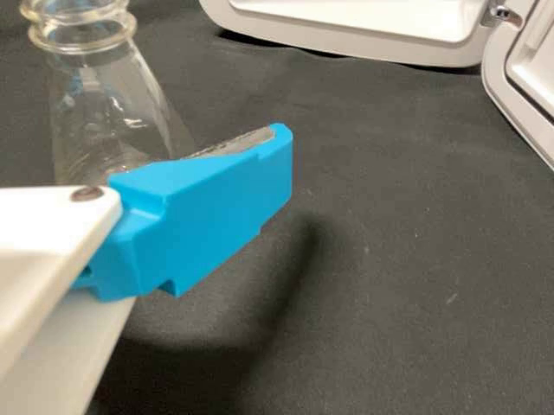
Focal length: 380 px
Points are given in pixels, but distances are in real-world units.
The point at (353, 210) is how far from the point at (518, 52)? 17.7 cm.
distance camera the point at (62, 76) 17.8 cm.
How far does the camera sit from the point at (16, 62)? 33.5 cm.
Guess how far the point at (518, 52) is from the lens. 27.7 cm.
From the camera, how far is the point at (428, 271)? 20.8 cm.
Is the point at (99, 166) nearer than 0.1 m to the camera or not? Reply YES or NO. NO.
